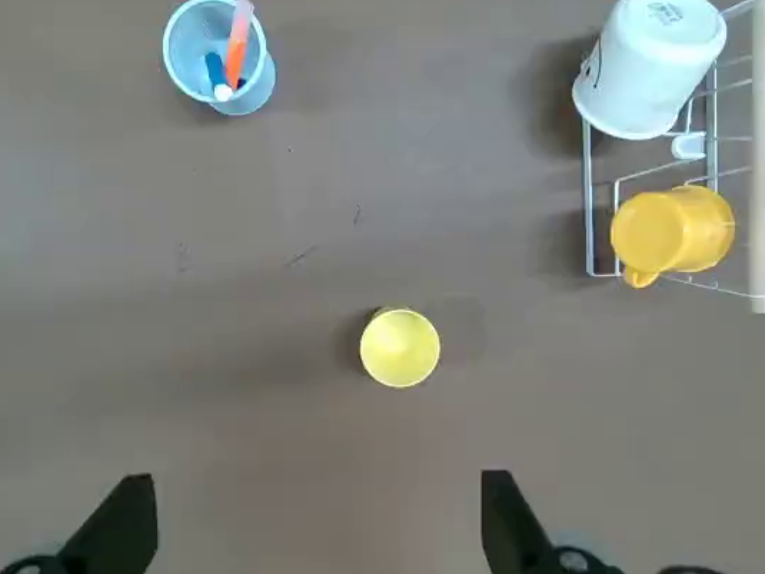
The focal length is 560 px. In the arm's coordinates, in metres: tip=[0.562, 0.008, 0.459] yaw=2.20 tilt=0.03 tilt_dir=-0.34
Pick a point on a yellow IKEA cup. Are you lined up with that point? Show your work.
Yellow IKEA cup: pixel (401, 342)
Spot straight below the gripper: (356, 275)
Gap right in the picture ≈ 0.044 m
Gap up in the picture ≈ -0.058 m
Picture right, in the arm's axes = (cos(yaw), sin(yaw)) = (cos(2.20), sin(2.20)) = (-0.589, 0.808)
Picture up, in the arm's axes = (-sin(yaw), cos(yaw)) = (-0.808, -0.589)
Move = gap right × picture right + gap up × picture up = 0.044 × (-0.589, 0.808) + (-0.058) × (-0.808, -0.589) = (0.021, 0.070) m
New position = tip + move = (0.562, 0.008) + (0.021, 0.070) = (0.583, 0.078) m
Length of the move = √(0.021² + 0.070²) = 0.073 m
Lined up (within 0.02 m)? 0.073 ≥ 0.02, so no
